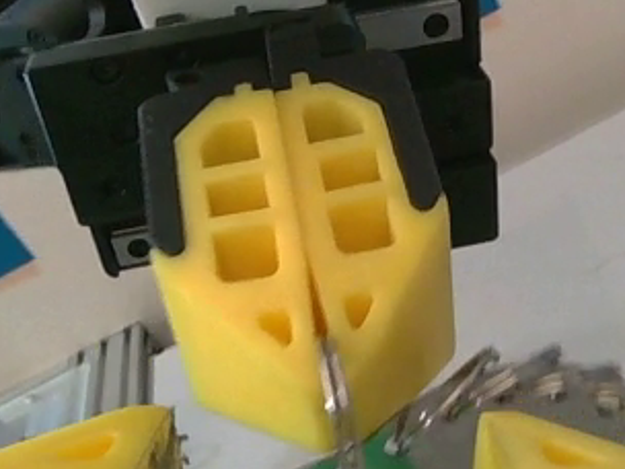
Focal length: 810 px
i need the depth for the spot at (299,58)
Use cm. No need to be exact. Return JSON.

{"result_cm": 16}

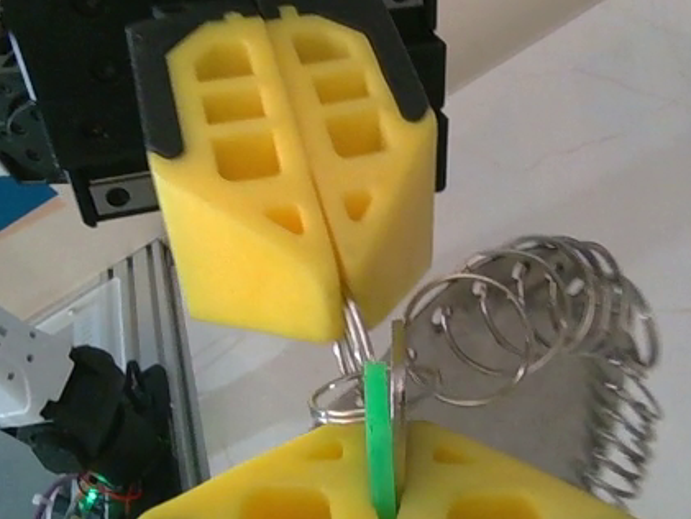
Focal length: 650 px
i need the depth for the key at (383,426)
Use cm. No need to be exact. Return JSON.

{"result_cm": 7}

